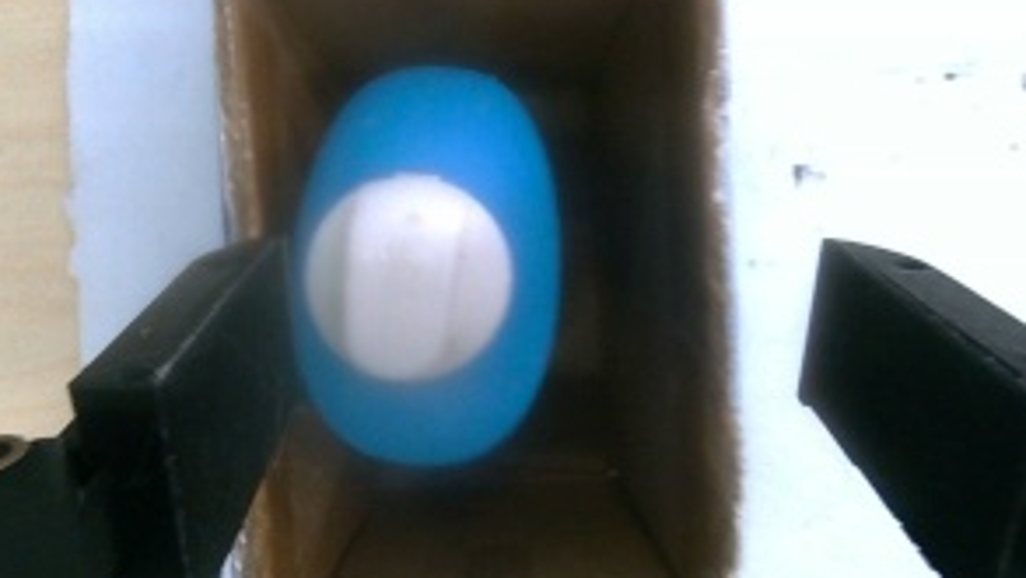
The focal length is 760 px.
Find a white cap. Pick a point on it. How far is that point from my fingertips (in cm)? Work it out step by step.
Where the fingertips would meet: pixel (541, 310), depth ≈ 11.4 cm
White cap: pixel (407, 281), depth ≈ 11.2 cm
Ahead = object depth − fingertip depth = 11.2 − 11.4 = -0.2 cm
Right of the fingertips ≈ -2.0 cm
Down from the fingertips ≈ -0.4 cm
Straight-line distance = √(ahead² + right² + down²) = √((-0.2)² + (-2.0)² + (-0.4)²) = 2.0 cm
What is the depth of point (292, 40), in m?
0.19
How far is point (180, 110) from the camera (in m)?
0.32
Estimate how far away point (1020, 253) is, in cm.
31.2
